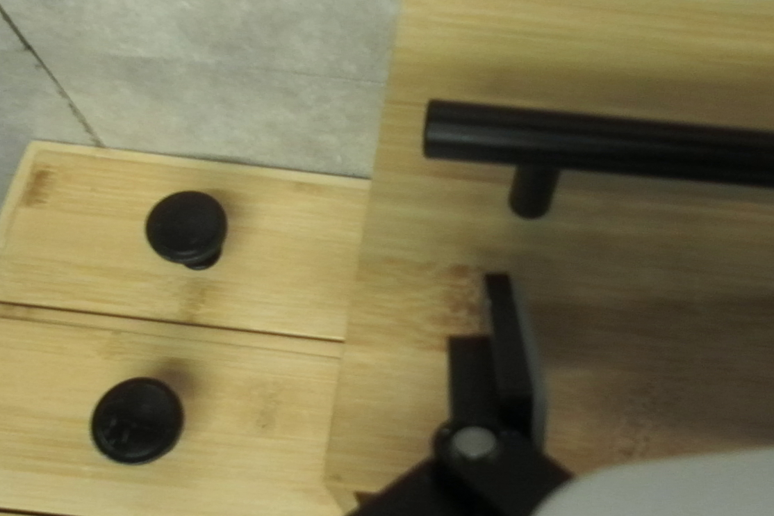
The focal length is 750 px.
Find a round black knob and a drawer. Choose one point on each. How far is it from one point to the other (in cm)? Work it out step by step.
Round black knob: at (186, 220), depth ≈ 29.0 cm
Drawer: at (80, 262), depth ≈ 30.5 cm
Offset across the image ≈ 5.1 cm
Depth offset = 30.5 − 29.0 = 1.5 cm
Distance = √(offset across the image² + depth offset²) = √(5.1² + 1.5²) = 5.3 cm
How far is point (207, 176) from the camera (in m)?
0.326
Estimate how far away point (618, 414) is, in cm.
16.4
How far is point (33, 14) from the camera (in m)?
0.250
